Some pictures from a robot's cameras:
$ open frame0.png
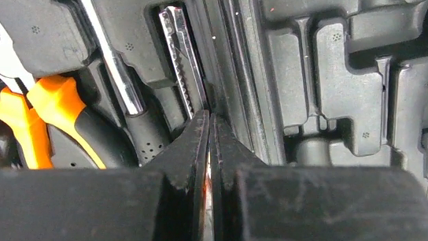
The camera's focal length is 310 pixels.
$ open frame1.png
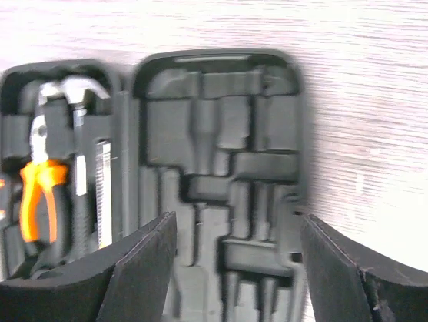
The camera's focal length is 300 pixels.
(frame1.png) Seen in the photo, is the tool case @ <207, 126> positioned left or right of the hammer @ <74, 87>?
right
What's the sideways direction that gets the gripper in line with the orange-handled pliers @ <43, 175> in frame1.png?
left
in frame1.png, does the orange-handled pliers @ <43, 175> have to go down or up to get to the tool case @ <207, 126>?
up
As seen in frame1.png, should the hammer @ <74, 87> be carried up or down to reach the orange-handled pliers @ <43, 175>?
down
